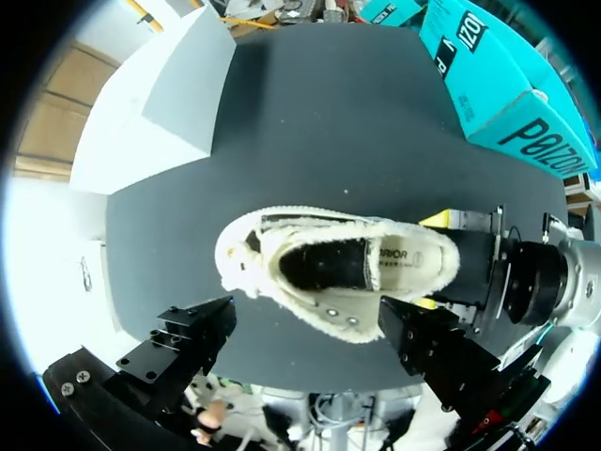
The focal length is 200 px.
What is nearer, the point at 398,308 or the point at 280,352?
the point at 398,308

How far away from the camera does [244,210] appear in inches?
9.70

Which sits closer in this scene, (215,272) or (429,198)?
(429,198)

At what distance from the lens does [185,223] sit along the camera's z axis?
0.26m

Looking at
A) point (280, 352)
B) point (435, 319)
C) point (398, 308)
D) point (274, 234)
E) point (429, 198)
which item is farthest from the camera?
point (280, 352)

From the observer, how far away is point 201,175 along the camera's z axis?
0.852 ft

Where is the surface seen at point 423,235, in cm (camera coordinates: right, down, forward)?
(11.1, 0.4, 16.4)

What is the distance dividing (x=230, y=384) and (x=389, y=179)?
1.57 meters

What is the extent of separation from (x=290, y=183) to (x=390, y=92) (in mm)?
201

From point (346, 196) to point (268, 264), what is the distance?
0.13 m

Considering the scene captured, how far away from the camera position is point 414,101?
0.21 m

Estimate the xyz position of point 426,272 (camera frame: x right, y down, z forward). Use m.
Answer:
(0.131, 0.045, 0.184)

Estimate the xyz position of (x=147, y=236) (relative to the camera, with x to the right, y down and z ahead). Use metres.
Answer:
(-0.289, 0.010, 0.280)

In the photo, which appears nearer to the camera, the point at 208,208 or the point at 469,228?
the point at 469,228

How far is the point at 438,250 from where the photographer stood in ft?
0.59

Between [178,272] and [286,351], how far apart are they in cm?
20.4

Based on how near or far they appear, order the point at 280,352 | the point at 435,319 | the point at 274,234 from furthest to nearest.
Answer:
the point at 280,352, the point at 274,234, the point at 435,319

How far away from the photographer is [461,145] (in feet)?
0.66

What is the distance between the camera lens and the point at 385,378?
0.692 feet

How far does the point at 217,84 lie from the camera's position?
0.24m

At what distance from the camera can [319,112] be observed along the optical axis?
0.768 ft

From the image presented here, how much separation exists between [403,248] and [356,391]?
0.22 metres

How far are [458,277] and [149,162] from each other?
18.52 inches
